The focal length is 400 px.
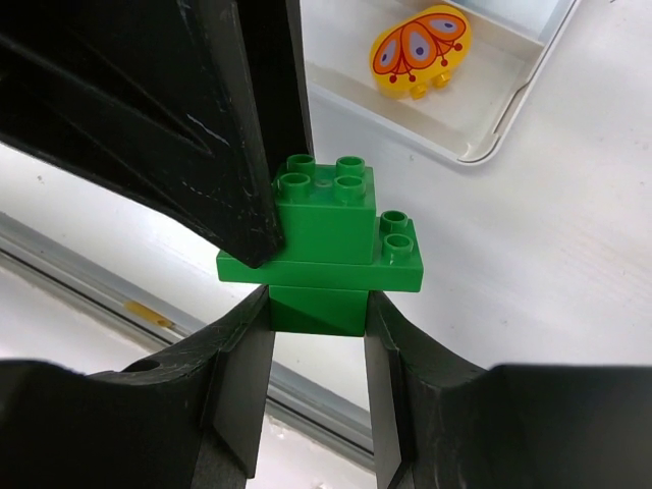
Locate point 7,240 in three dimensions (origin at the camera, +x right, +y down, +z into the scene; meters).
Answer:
(-0.291, -0.001, 0.351)

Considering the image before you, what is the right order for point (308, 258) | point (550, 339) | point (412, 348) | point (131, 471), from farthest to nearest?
point (550, 339) > point (308, 258) > point (412, 348) > point (131, 471)

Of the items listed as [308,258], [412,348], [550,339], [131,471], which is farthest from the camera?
[550,339]

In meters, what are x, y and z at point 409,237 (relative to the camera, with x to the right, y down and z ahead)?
(0.024, -0.001, 0.128)

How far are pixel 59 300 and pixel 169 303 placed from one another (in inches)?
4.01

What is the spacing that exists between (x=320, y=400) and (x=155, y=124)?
11.50 inches

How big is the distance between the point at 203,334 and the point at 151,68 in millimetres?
60

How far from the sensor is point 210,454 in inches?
2.81

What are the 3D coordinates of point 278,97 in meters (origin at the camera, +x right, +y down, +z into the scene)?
(-0.018, -0.046, 0.126)

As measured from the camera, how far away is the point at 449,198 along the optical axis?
29.0 centimetres

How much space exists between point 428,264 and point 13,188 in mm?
356

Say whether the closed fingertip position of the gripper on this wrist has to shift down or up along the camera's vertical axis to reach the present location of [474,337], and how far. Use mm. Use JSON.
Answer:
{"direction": "down", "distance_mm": 55}

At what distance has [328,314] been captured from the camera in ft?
0.431

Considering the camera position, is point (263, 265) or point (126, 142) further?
point (263, 265)

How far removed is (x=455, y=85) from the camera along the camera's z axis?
0.273 m

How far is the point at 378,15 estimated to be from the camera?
27.3 cm

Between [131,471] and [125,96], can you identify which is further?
[125,96]

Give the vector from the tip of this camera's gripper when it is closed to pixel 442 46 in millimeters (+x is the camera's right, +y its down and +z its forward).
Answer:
(71, -138, 92)

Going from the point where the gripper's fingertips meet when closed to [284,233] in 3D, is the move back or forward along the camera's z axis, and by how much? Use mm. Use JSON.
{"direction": "back", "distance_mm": 31}

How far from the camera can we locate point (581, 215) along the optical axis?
27.9 cm

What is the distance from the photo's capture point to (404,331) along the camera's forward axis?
0.316 ft

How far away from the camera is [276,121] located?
131 mm

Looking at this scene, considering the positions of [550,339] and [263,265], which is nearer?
[263,265]

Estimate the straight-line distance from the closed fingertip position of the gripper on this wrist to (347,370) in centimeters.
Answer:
19.6

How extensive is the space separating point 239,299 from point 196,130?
0.824 ft

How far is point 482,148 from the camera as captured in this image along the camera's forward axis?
0.888ft
